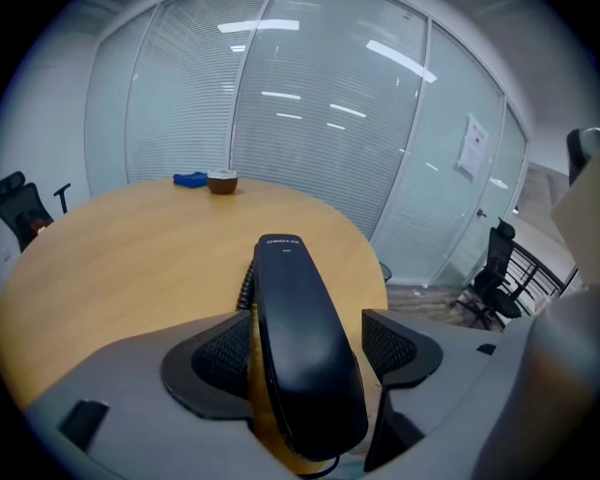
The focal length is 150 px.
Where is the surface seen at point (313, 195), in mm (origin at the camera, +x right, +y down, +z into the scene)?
(85, -284, 904)

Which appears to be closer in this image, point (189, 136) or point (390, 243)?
point (189, 136)

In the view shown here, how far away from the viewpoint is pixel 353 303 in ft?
0.544

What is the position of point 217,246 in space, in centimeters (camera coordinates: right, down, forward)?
(-12.8, 1.1, 21.1)

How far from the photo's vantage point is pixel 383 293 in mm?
189

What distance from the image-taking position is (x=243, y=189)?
0.507 meters

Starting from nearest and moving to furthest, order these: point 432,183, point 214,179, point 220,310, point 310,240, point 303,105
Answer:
point 220,310
point 310,240
point 214,179
point 303,105
point 432,183

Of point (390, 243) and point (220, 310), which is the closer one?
point (220, 310)

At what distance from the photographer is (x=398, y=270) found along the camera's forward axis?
48.95 inches

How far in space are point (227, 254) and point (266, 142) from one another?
2.619 ft

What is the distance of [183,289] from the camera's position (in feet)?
0.446

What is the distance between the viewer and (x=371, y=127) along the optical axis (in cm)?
67.5

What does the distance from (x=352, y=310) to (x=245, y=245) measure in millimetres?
180

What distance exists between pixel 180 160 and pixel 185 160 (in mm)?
52

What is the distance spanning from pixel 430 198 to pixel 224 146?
1481mm

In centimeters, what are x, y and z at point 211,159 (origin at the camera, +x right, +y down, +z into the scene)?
(-56.0, -50.2, 77.3)

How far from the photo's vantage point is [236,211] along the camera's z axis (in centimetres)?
33.6

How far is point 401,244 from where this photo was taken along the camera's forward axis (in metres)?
1.089

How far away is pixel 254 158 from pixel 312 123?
392 mm

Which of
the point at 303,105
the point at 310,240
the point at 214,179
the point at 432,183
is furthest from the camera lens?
the point at 432,183

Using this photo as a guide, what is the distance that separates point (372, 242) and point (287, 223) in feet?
3.144

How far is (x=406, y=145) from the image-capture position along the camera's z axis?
0.703 meters
